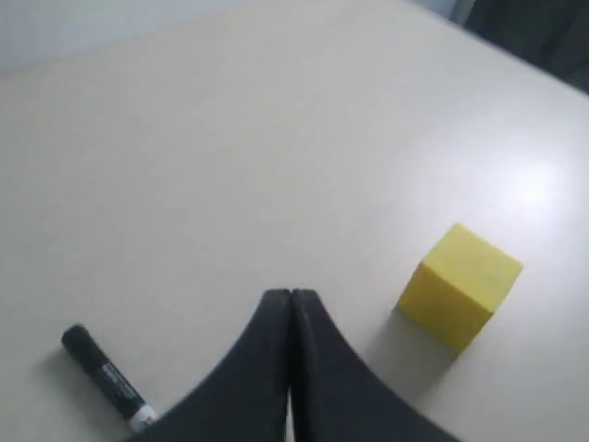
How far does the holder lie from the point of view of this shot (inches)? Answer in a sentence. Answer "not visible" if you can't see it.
not visible
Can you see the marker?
Yes
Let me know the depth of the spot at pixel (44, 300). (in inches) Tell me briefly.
About 13.9 in from the camera.
